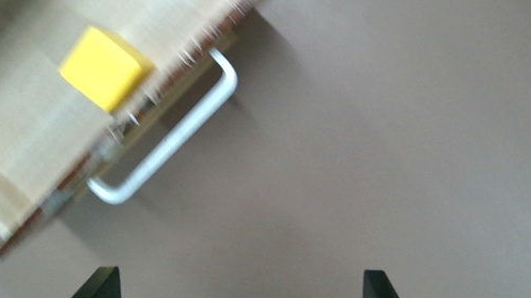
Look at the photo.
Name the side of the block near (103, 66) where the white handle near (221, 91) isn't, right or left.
Left.
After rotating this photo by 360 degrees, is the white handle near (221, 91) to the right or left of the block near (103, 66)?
Right.
